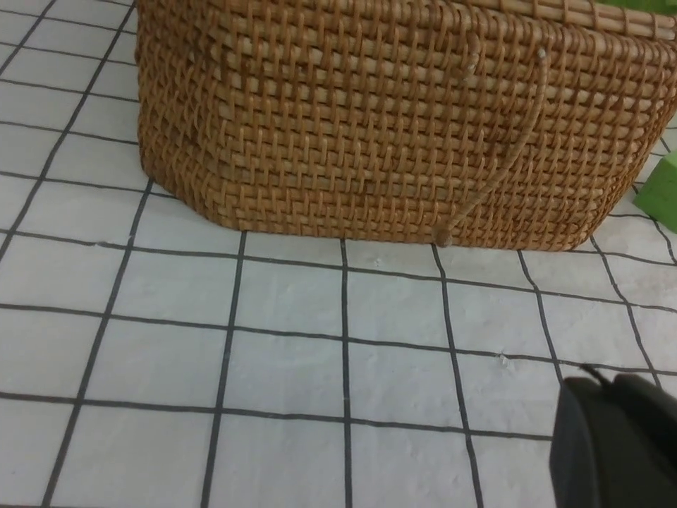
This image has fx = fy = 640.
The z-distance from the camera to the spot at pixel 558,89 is 27.6 cm.
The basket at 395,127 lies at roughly 28.0 cm from the camera.
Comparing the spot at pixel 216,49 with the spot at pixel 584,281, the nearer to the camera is the spot at pixel 216,49.
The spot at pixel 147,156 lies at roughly 31.8 cm from the camera.
